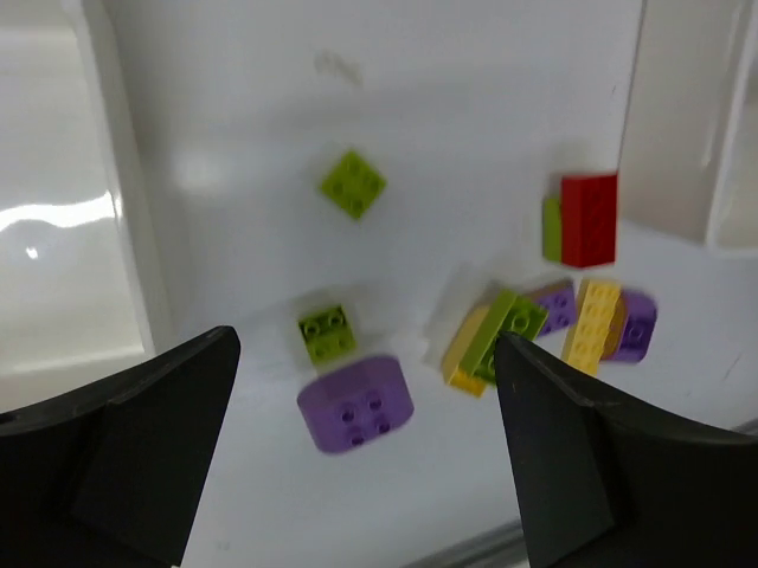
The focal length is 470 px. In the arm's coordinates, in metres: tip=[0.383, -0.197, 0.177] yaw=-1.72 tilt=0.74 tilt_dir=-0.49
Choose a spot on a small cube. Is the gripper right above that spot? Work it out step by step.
Small cube: at (353, 184)
Where the gripper would land: (296, 267)
Offset right in the picture ≈ 0.033 m
Offset up in the picture ≈ 0.054 m
Picture right, in the arm's axes = (cos(yaw), sin(yaw)) = (cos(-1.72), sin(-1.72)) = (-0.149, -0.989)
Picture up, in the arm's axes = (-sin(yaw), cos(yaw)) = (0.989, -0.149)
Move = offset right × picture right + offset up × picture up = 0.033 × (-0.149, -0.989) + 0.054 × (0.989, -0.149) = (0.048, -0.041) m
Goal = tip + move = (0.383, -0.197) + (0.048, -0.041) = (0.431, -0.238) m
Length of the move = √(0.048² + (-0.041)²) = 0.063 m
Lined up (within 0.02 m)? 0.063 ≥ 0.02, so no
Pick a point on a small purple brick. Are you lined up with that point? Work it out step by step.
Small purple brick: at (641, 307)
Where the gripper would land: (296, 267)
Offset right in the picture ≈ 0.269 m
Offset up in the picture ≈ -0.038 m
Picture right, in the arm's axes = (cos(yaw), sin(yaw)) = (cos(-1.72), sin(-1.72)) = (-0.149, -0.989)
Picture up, in the arm's axes = (-sin(yaw), cos(yaw)) = (0.989, -0.149)
Move = offset right × picture right + offset up × picture up = 0.269 × (-0.149, -0.989) + (-0.038) × (0.989, -0.149) = (-0.078, -0.260) m
Goal = tip + move = (0.383, -0.197) + (-0.078, -0.260) = (0.305, -0.457) m
Length of the move = √((-0.078)² + (-0.260)²) = 0.271 m
Lined up (within 0.02 m)? 0.271 ≥ 0.02, so no
